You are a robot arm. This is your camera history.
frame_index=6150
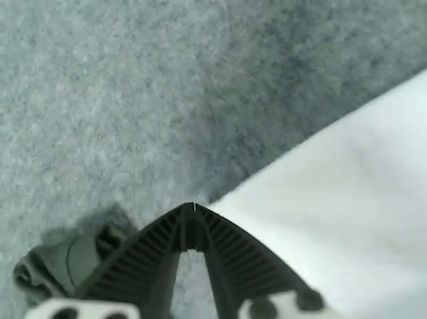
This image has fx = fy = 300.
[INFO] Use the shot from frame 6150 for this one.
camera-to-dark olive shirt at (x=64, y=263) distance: 17 cm
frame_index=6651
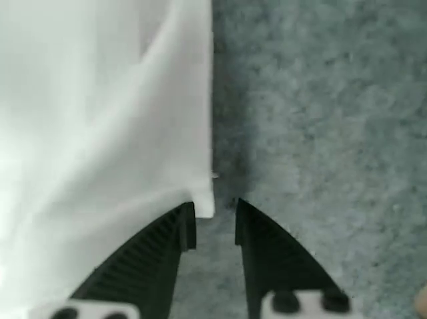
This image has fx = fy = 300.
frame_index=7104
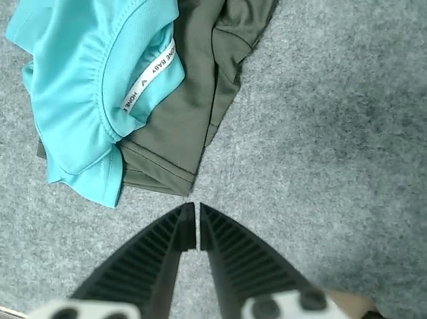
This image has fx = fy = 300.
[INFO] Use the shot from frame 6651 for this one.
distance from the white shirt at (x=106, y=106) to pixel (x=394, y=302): 17 cm
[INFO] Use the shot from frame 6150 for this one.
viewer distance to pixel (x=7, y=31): 20 cm
